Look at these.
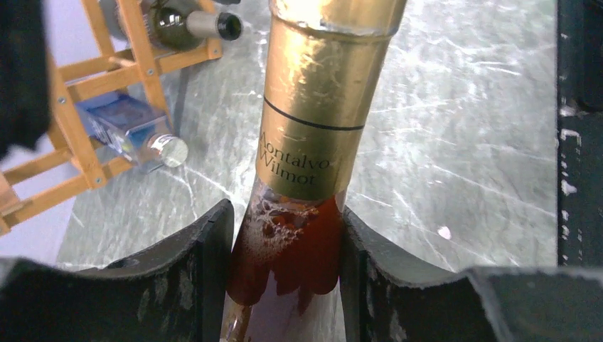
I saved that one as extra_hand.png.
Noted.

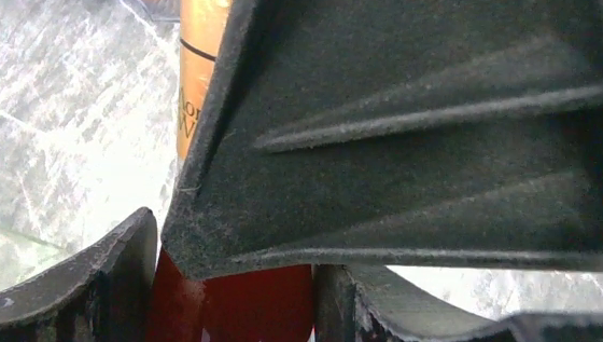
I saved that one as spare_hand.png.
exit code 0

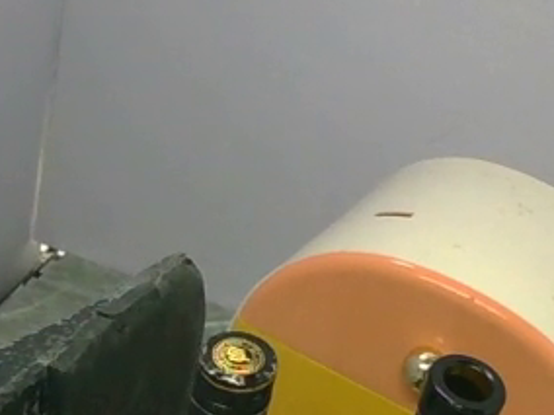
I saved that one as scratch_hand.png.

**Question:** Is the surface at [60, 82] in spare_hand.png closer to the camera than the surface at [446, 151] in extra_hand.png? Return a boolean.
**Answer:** false

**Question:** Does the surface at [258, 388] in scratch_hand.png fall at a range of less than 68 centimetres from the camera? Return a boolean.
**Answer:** true

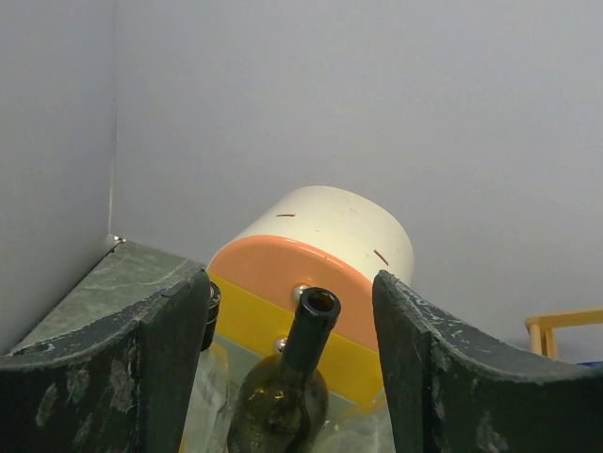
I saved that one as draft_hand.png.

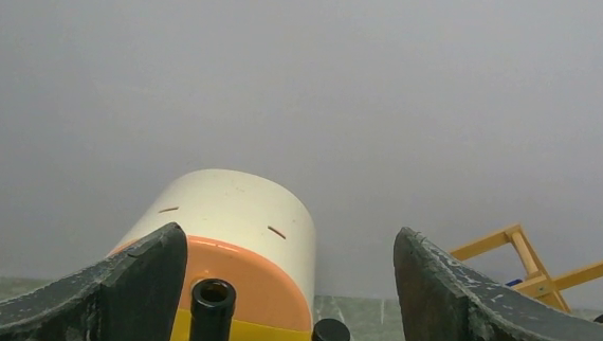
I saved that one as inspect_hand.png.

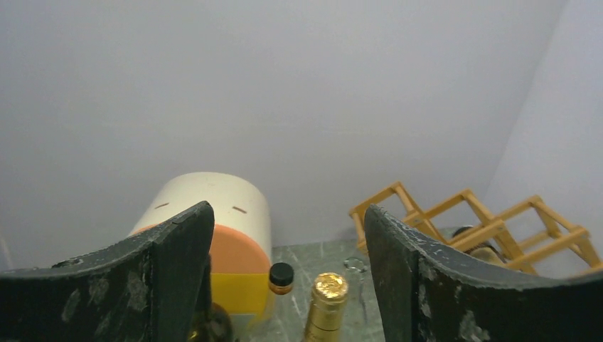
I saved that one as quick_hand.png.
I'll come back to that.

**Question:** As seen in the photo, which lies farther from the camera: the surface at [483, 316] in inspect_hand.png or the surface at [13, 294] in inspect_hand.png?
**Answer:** the surface at [13, 294] in inspect_hand.png

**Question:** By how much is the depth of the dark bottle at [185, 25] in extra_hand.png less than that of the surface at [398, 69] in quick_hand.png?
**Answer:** 28.5 centimetres

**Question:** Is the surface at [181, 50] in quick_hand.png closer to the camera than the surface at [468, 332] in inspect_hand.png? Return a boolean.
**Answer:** false

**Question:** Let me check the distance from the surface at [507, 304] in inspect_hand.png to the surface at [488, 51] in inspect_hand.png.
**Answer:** 61.0 centimetres

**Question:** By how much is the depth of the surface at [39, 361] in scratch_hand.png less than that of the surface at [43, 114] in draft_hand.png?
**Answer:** 36.7 centimetres

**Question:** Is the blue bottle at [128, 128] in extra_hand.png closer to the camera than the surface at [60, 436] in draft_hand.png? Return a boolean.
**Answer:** false

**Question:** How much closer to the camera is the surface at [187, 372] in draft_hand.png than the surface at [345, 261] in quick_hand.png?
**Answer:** 63.1 centimetres

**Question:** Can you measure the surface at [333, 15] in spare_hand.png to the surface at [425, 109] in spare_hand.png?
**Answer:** 1.8 centimetres

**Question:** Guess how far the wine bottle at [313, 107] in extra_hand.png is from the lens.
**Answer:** 8.5 centimetres

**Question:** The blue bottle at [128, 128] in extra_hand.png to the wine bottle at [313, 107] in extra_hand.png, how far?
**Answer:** 33.1 centimetres

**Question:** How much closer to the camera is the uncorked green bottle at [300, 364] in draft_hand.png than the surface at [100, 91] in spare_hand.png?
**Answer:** 8.8 centimetres

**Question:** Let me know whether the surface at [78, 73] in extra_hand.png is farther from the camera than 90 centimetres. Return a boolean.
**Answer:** false

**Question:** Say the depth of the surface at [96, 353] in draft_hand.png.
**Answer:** 7.2 centimetres

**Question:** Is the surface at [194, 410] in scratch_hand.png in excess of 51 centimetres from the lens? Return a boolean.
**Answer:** false

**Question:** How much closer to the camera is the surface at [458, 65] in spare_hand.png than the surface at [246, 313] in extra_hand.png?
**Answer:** 5.3 centimetres

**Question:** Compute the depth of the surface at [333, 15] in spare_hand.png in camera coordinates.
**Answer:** 6.3 centimetres

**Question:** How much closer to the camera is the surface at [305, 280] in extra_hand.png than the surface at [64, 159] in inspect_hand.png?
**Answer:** 50.2 centimetres

